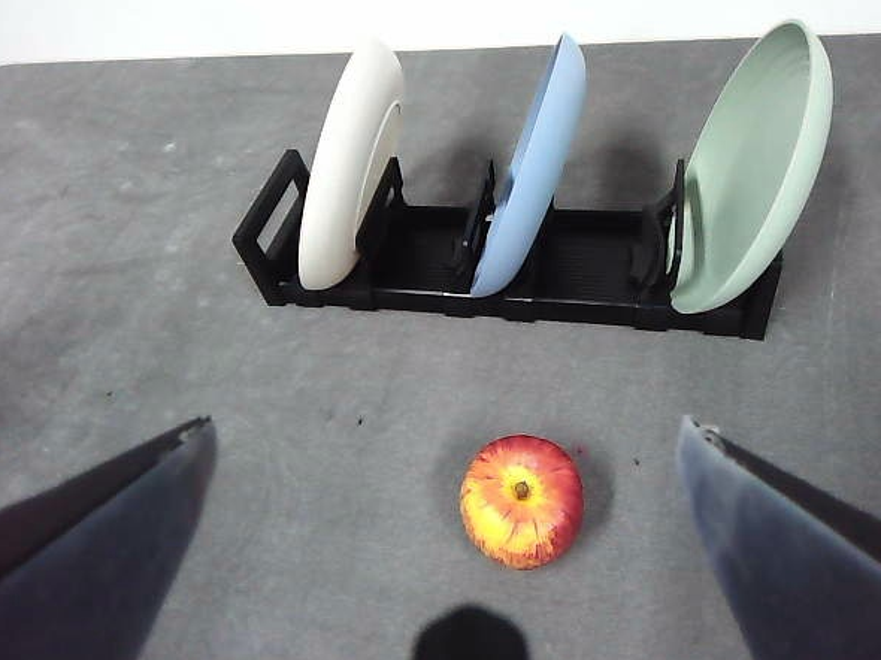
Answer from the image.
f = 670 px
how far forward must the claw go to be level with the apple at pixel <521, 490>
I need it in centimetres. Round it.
20
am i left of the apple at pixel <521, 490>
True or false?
True.
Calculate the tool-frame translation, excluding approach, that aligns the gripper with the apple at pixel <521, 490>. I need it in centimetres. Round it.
right by 3, then down by 16
